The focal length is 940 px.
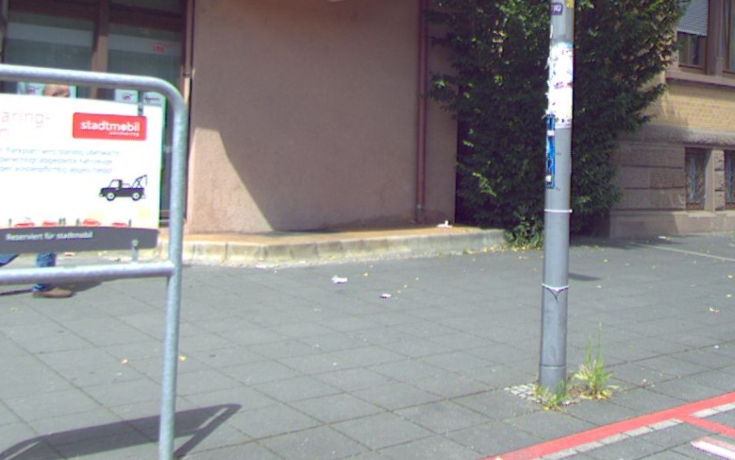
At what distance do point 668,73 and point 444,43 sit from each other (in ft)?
11.9

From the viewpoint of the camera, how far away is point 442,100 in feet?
41.6

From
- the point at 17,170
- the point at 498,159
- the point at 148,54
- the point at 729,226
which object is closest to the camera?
the point at 17,170

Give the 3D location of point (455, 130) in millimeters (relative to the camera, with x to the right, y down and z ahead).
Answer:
(1465, -1583, 15360)

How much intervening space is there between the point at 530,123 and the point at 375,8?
243cm

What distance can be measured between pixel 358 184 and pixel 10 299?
536 centimetres

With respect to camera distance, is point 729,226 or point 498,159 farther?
point 729,226

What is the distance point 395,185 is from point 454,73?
1786 mm

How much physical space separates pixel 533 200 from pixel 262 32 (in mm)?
4021

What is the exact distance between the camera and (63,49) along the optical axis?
10081 millimetres

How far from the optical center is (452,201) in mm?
12912

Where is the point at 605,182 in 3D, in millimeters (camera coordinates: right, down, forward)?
(3149, -592, 12152)

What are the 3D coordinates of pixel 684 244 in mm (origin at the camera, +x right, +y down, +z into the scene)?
(4212, 180, 12215)

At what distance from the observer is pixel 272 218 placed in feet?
36.7

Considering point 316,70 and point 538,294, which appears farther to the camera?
point 316,70

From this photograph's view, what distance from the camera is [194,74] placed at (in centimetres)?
1045

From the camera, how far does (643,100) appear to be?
40.3ft

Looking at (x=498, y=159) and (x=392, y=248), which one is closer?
(x=392, y=248)

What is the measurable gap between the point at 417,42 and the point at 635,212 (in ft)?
12.8

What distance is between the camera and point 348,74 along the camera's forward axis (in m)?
11.7

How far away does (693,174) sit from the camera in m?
14.4

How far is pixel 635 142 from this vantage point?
13218mm

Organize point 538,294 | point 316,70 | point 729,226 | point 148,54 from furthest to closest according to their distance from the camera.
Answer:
point 729,226 → point 316,70 → point 148,54 → point 538,294
